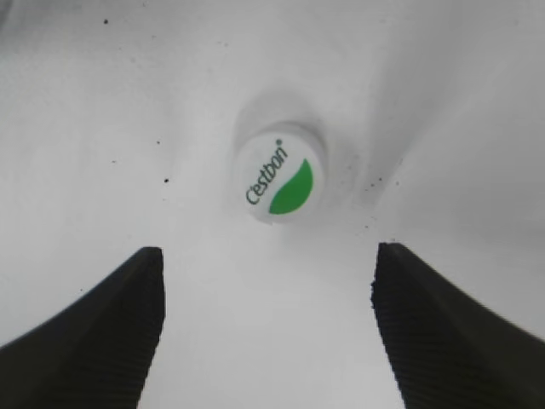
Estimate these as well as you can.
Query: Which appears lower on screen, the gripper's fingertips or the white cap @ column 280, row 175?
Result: The gripper's fingertips.
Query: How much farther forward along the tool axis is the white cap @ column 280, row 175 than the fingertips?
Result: 2.0 centimeters.
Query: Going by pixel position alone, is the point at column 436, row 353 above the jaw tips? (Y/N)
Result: N.
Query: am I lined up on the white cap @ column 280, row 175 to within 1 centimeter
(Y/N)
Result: N.
